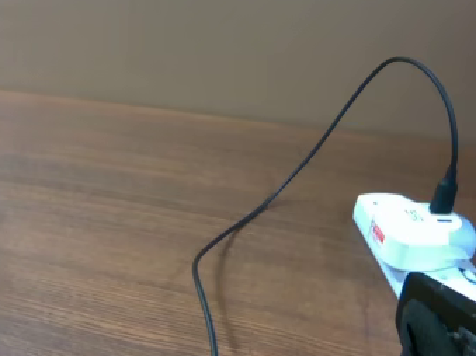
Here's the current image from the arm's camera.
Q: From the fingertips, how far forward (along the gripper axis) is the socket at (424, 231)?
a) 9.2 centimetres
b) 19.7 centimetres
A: b) 19.7 centimetres
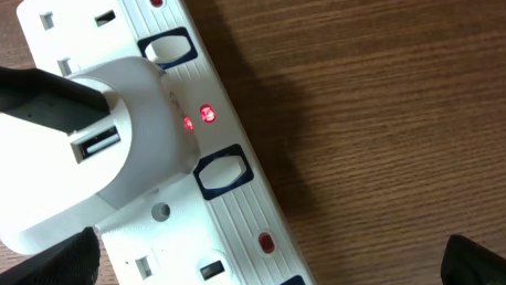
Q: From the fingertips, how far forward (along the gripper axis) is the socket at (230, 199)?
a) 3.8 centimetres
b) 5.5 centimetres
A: a) 3.8 centimetres
